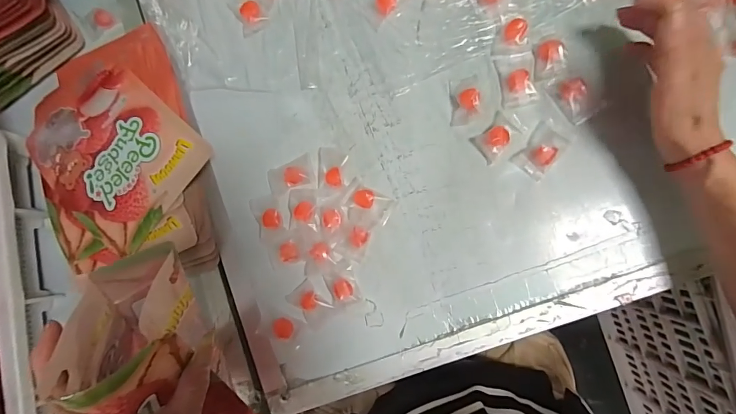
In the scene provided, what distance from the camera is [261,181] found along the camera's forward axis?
418 mm

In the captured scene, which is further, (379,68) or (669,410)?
(669,410)

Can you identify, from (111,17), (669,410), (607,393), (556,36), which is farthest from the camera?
(607,393)

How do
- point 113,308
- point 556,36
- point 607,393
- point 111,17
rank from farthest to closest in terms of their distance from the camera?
point 607,393 > point 111,17 > point 556,36 > point 113,308

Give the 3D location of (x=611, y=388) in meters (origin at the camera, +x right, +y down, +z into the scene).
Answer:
(0.636, 0.473, 0.975)

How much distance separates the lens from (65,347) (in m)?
0.22

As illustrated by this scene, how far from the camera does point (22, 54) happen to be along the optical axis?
1.467 feet

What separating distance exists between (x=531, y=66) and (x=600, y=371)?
0.94 meters

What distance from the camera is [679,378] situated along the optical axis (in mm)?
719

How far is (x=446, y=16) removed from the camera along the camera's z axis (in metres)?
0.40

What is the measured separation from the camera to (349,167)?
0.40 m

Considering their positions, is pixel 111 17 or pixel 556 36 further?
pixel 111 17

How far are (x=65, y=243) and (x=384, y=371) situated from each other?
1.232ft

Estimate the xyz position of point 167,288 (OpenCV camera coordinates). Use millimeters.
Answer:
(-138, 56, 257)

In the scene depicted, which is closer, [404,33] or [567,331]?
[404,33]

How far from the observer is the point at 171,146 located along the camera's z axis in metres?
0.39

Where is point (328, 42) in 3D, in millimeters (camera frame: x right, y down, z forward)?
(-45, -185, 421)

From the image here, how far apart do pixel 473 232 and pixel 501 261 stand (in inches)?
1.56

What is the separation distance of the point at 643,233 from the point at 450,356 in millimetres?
219

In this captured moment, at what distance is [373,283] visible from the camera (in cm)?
39.0

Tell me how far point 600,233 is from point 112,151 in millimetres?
505

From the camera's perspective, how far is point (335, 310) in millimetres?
392

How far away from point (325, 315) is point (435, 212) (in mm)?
157
